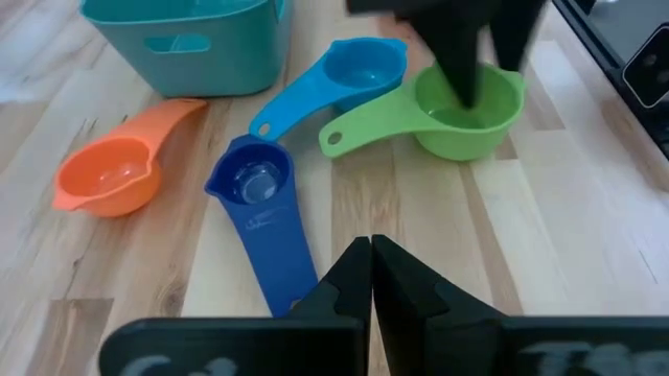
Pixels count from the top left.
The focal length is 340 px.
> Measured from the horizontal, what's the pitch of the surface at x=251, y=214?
Around 6 deg.
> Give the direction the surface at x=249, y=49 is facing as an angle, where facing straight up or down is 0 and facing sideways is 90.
Around 79 deg.
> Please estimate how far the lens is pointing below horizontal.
Around 55 deg.
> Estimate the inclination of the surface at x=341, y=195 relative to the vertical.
Around 90 deg.
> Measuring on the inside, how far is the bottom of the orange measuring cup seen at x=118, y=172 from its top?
Around 2.2 cm.
